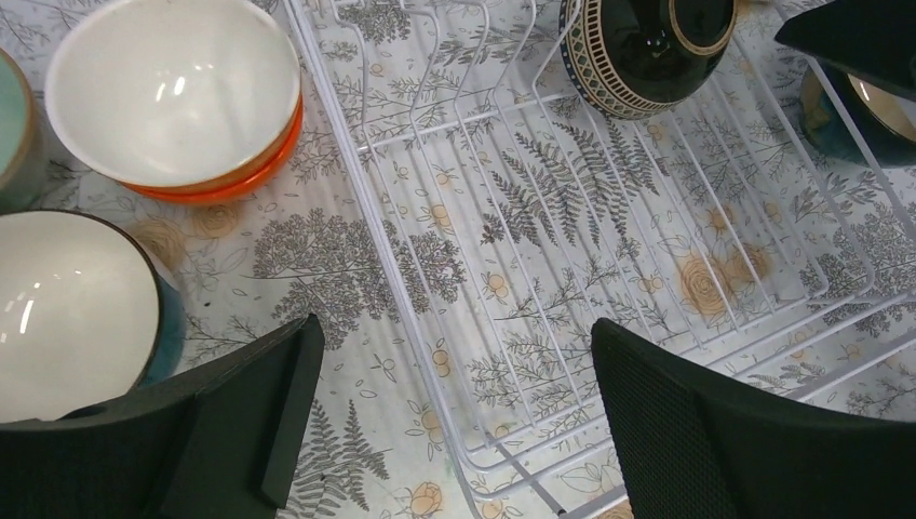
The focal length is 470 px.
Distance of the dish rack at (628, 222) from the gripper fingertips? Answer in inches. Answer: around 8.9 in
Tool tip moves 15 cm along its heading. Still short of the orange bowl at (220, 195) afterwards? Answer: no
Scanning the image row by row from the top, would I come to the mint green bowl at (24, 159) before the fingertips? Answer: yes
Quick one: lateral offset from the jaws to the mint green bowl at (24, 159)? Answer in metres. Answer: 0.210 m left
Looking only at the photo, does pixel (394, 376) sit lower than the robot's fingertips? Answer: yes
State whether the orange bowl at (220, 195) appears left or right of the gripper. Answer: left
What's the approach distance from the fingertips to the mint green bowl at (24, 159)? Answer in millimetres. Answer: around 101 mm
